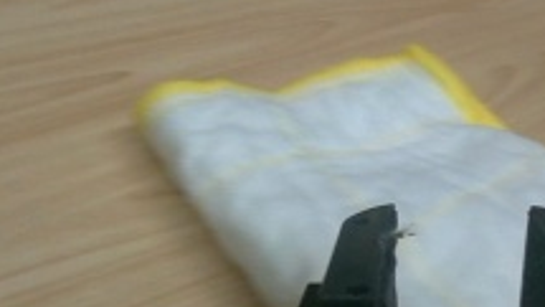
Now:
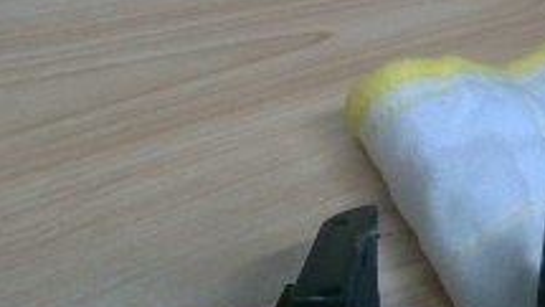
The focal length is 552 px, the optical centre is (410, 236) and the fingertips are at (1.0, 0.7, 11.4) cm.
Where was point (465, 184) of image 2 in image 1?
[211, 164]
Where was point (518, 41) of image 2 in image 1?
[283, 70]
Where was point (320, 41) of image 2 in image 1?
[120, 78]
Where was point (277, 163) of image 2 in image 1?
[79, 165]
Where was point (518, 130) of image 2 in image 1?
[256, 127]
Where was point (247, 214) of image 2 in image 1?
[54, 201]
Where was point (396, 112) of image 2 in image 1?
[163, 120]
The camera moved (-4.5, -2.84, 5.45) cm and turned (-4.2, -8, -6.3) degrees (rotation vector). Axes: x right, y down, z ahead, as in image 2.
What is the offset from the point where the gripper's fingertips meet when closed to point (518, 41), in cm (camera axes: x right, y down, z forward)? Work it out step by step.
Match in image 1: (283, 70)
Lens distortion: small
Without the rotation = (283, 70) rotated by (4.2, 8, 6.3) degrees = (381, 20)
Shift in x = 381 - 518 = -137 px
Pixels from centre = 381 - 410 = -29 px
Depth = (focal length · move right - pixels from centre · move ahead) / shift = (552 · (-4.5) - (-29) · 5.45) / (-137) = (-2484 - (-158.05)) / (-137) = -2325.95 / (-137) = 17.0 cm
Right of the camera = (x - centre x) · depth / focal length = (518 - 410) · 17.0 / 552 = 3.3 cm
Down from the camera = (y - centre y) · depth / focal length = (41 - 236) · 17.0 / 552 = -6.0 cm
Offset = (right, down, depth) - fingertips = (3.3, -6.0, 17.0) - (1.0, 0.7, 11.4) = (2.3, -6.7, 5.6) cm
Between the fingers? no
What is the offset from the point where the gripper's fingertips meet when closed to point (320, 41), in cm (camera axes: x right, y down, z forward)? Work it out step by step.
Match in image 1: (120, 78)
Lens distortion: small
Without the rotation = (120, 78) rotated by (4.2, 8, 6.3) degrees = (226, 18)
Shift in x = 226 - 320 = -94 px
Pixels from centre = 226 - 410 = -184 px
Depth = (focal length · move right - pixels from centre · move ahead) / shift = (552 · (-4.5) - (-184) · 5.45) / (-94) = (-2484 - (-1002.8)) / (-94) = -1481.2 / (-94) = 15.8 cm
Right of the camera = (x - centre x) · depth / focal length = (320 - 410) · 15.8 / 552 = -2.6 cm
Down from the camera = (y - centre y) · depth / focal length = (41 - 236) · 15.8 / 552 = -5.6 cm
Offset = (right, down, depth) - fingertips = (-2.6, -5.6, 15.8) - (1.0, 0.7, 11.4) = (-3.6, -6.3, 4.4) cm
Between the fingers? no
